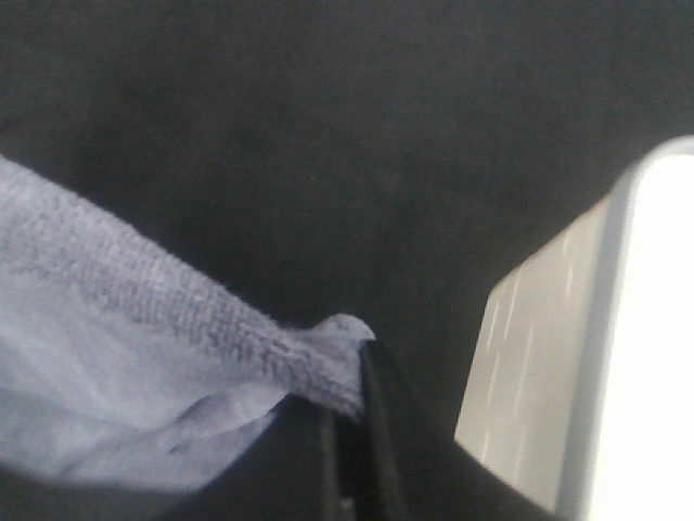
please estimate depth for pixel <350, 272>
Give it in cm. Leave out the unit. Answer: 43.6
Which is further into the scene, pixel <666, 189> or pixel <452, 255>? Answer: pixel <452, 255>
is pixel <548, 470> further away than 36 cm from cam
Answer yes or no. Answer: no
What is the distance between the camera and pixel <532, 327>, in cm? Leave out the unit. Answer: 30.9
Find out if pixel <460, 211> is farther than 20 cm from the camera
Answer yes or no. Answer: yes
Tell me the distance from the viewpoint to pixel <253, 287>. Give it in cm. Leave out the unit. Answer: 42.3
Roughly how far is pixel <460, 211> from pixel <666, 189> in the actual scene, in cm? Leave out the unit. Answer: 21.7
